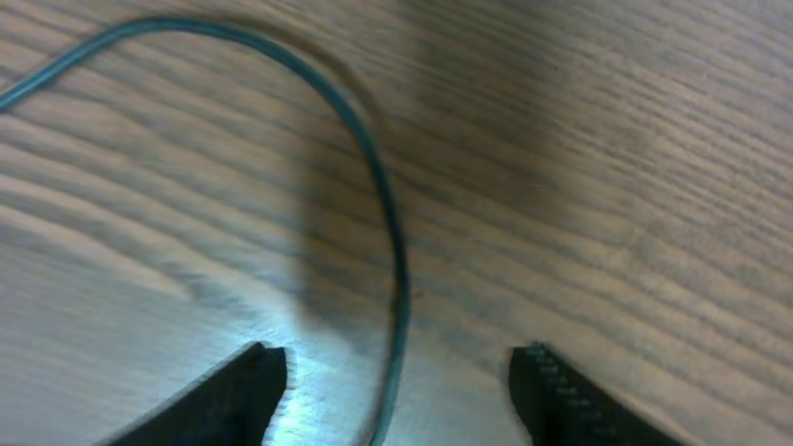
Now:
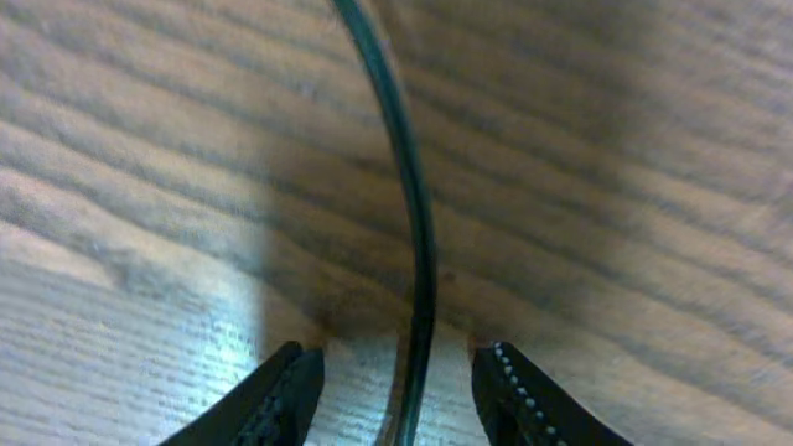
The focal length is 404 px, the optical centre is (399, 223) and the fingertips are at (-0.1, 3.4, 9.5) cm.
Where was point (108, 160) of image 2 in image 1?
[194, 214]
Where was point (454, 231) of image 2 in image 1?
[422, 264]
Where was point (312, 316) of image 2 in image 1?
[326, 321]
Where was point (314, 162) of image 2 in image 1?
[330, 218]
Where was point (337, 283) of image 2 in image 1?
[344, 298]
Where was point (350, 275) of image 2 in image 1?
[352, 294]
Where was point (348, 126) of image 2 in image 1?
[354, 195]
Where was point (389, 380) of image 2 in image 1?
[376, 366]
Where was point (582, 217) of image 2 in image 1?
[508, 257]
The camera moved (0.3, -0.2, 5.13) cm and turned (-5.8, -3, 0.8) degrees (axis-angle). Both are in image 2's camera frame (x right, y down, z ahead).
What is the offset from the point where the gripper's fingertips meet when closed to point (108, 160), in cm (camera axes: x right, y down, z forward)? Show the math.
In image 1: (194, 214)
Lens distortion: small
Corrected for the turn = (194, 214) rotated by (5.8, 3, -0.8) degrees = (218, 176)
Shift in x = 218 - 108 = 110 px
Pixels from centre = 218 - 399 = -181 px
Depth = (focal length × move right - pixels from centre × move ahead) / shift = (404 × 0.3 - (-181) × 5.13) / 110 = (121.2 - (-928.53)) / 110 = 1049.73 / 110 = 9.5 cm
Right of the camera = (x - centre x) × depth / focal length = (108 - 399) × 9.5 / 404 = -6.8 cm
Down from the camera = (y - centre y) × depth / focal length = (160 - 223) × 9.5 / 404 = -1.5 cm
Offset = (right, down, depth) - fingertips = (-6.8, -1.5, 9.5) - (-0.1, 3.4, 9.5) = (-6.7, -4.9, 0.0) cm
Would closing now pinch that exact spot? no
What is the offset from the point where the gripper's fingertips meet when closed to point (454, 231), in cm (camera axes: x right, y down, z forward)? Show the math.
In image 1: (422, 264)
Lens distortion: small
Corrected for the turn = (422, 264) rotated by (5.8, 3, -0.8) degrees = (443, 223)
Shift in x = 443 - 454 = -11 px
Pixels from centre = 443 - 399 = 44 px
Depth = (focal length × move right - pixels from centre × move ahead) / shift = (404 × 0.3 - 44 × 5.13) / (-11) = (121.2 - 225.72) / (-11) = -104.52 / (-11) = 9.5 cm
Right of the camera = (x - centre x) × depth / focal length = (454 - 399) × 9.5 / 404 = 1.3 cm
Down from the camera = (y - centre y) × depth / focal length = (231 - 223) × 9.5 / 404 = 0.2 cm
Offset = (right, down, depth) - fingertips = (1.3, 0.2, 9.5) - (-0.1, 3.4, 9.5) = (1.4, -3.2, 0.0) cm
Would closing now pinch that exact spot? no
